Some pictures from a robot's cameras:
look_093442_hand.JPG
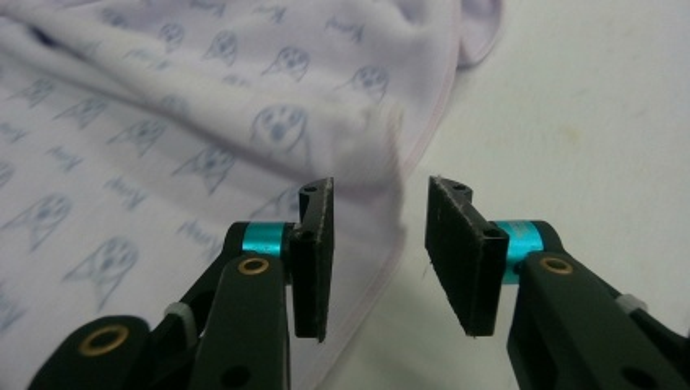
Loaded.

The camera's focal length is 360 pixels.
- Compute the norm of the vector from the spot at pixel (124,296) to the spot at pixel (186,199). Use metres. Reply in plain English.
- Straight-line distance, the spot at pixel (124,296) to the spot at pixel (186,199): 0.047 m.
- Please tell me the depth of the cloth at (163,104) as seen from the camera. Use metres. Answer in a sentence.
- The distance between the lens and the cloth at (163,104) is 0.186 m.
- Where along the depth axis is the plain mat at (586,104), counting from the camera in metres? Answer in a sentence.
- From where the picture was taken, the plain mat at (586,104) is about 0.171 m away.
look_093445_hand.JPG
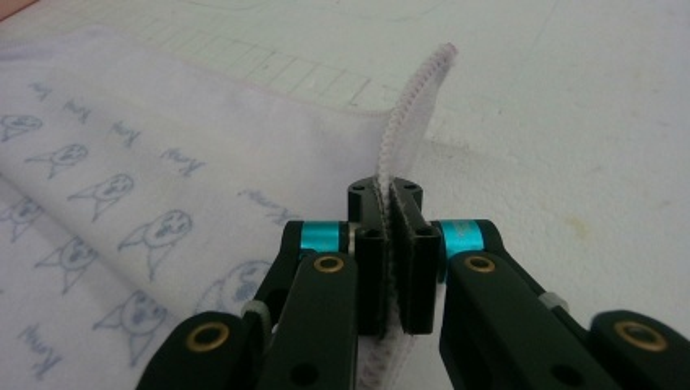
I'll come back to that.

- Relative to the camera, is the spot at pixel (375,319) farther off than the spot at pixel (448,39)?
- No.
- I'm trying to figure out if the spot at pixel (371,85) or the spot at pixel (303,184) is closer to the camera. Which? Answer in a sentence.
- Measured from the camera, the closer of the spot at pixel (371,85) and the spot at pixel (303,184) is the spot at pixel (303,184).
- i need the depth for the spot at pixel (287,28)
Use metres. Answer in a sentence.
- The z-distance from the camera to the spot at pixel (287,28) is 0.261 m.
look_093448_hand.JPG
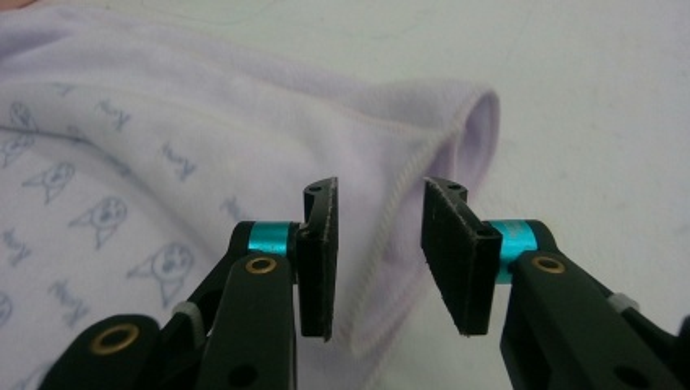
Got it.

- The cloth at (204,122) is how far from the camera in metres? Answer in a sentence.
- In this image, the depth of the cloth at (204,122) is roughly 0.180 m.
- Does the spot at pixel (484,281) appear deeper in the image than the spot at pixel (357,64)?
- No.
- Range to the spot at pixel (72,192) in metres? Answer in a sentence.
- The image puts the spot at pixel (72,192) at a depth of 0.191 m.
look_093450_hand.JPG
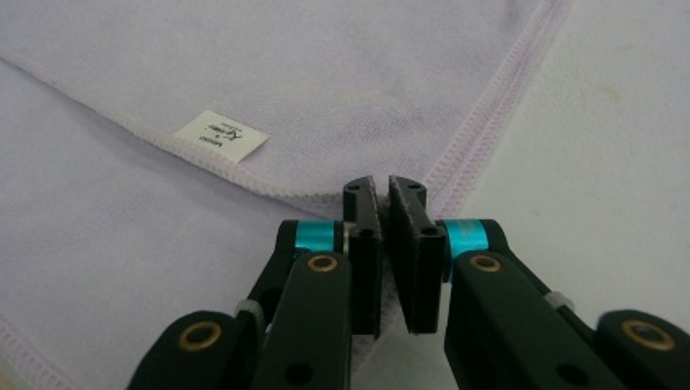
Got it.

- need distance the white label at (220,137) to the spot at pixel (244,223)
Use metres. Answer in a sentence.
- Between the white label at (220,137) and the spot at pixel (244,223), the distance is 0.042 m.
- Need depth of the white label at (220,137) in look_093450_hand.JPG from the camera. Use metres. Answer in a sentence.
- Looking through the camera, the white label at (220,137) in look_093450_hand.JPG is about 0.129 m away.
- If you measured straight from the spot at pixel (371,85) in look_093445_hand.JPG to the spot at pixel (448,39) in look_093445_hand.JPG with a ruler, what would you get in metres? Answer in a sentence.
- The real-world distance between the spot at pixel (371,85) in look_093445_hand.JPG and the spot at pixel (448,39) in look_093445_hand.JPG is approximately 0.062 m.
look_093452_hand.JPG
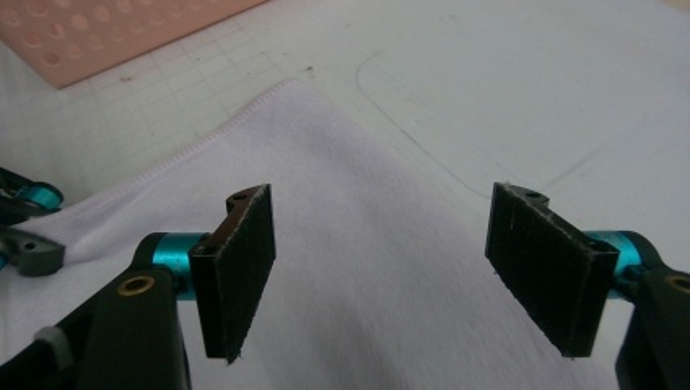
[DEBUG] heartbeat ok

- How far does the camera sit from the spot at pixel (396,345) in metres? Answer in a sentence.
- The range from the camera to the spot at pixel (396,345) is 0.148 m.
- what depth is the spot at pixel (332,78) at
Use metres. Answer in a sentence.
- Measured from the camera, the spot at pixel (332,78) is 0.240 m away.
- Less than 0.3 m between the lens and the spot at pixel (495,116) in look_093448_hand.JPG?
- Yes.
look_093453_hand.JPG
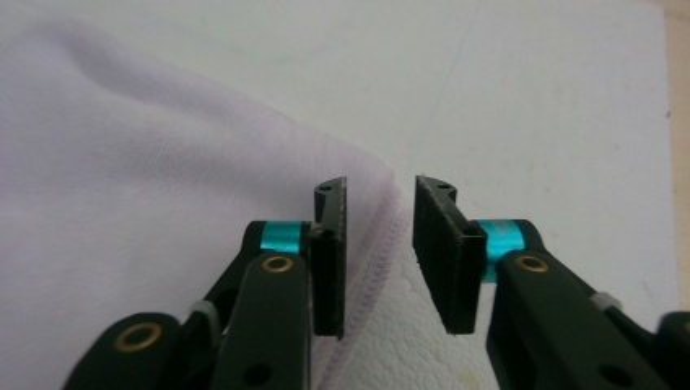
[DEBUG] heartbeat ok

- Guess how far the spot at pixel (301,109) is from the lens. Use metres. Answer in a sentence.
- The distance from the camera to the spot at pixel (301,109) is 0.180 m.
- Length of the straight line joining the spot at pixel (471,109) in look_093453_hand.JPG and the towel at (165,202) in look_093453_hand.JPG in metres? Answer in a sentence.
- The straight-line distance between the spot at pixel (471,109) in look_093453_hand.JPG and the towel at (165,202) in look_093453_hand.JPG is 0.157 m.
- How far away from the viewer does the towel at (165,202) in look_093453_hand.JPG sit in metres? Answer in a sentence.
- Along the camera's viewing axis, the towel at (165,202) in look_093453_hand.JPG is 0.150 m out.
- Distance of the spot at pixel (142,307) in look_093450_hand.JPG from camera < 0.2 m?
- Yes.
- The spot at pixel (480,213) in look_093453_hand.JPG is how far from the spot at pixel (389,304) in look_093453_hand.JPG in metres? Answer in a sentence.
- A straight line from the spot at pixel (389,304) in look_093453_hand.JPG to the spot at pixel (480,213) in look_093453_hand.JPG would be 0.060 m long.
